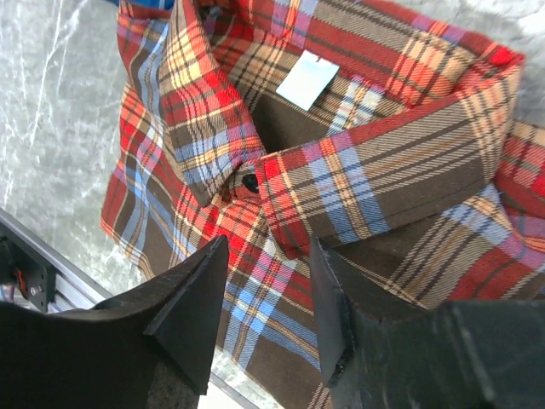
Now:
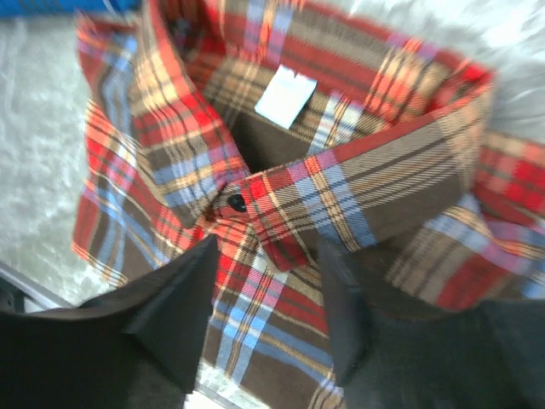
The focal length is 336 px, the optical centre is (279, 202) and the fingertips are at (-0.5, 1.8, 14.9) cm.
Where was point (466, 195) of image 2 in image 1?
[489, 185]
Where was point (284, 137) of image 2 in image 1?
[304, 120]
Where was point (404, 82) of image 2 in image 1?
[427, 65]
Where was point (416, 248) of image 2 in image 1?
[431, 238]
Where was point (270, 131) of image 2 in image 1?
[290, 113]
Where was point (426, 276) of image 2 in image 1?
[440, 268]
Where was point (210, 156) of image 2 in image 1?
[229, 135]
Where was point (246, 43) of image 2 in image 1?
[273, 28]
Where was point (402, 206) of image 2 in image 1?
[417, 192]
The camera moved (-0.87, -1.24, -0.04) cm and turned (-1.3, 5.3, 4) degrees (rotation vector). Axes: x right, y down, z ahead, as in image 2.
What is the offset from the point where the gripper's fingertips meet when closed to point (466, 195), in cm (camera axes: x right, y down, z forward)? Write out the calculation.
Same point in image 1: (489, 185)
Lens distortion: small
Corrected for the turn = (489, 185) rotated by (1.3, -5.3, -4) degrees = (447, 166)
Shift in y = 166 - 195 = -29 px
Pixels from centre = 166 - 202 = -36 px
Depth = (focal length · move down - pixels from centre · move ahead) / shift = (336 · (-1.24) - (-36) · (-0.04)) / (-29) = (-416.64 - 1.44) / (-29) = -418.08 / (-29) = 14.4 cm
Right of the camera = (x - centre x) · depth / focal length = (466 - 279) · 14.4 / 336 = 8.0 cm
Down from the camera = (y - centre y) · depth / focal length = (195 - 202) · 14.4 / 336 = -0.3 cm
From the fingertips = (right, down, depth) - fingertips = (8.0, -0.3, 14.4) - (-0.5, 1.8, 14.9) = (8.5, -2.1, -0.5) cm
Between the fingers? no
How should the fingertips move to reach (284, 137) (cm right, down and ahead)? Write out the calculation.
Same point in image 1: (304, 120)
Lens distortion: small
Corrected for the turn = (304, 120) rotated by (1.3, -5.3, -4) degrees = (267, 112)
Shift in y = 112 - 137 = -25 px
Pixels from centre = 112 - 202 = -90 px
Depth = (focal length · move down - pixels from centre · move ahead) / shift = (336 · (-1.24) - (-90) · (-0.04)) / (-25) = (-416.64 - 3.6) / (-25) = -420.24 / (-25) = 16.8 cm
Right of the camera = (x - centre x) · depth / focal length = (284 - 279) · 16.8 / 336 = 0.2 cm
Down from the camera = (y - centre y) · depth / focal length = (137 - 202) · 16.8 / 336 = -3.2 cm
From the fingertips = (right, down, depth) - fingertips = (0.2, -3.2, 16.8) - (-0.5, 1.8, 14.9) = (0.7, -5.0, 1.9) cm
Between the fingers? no
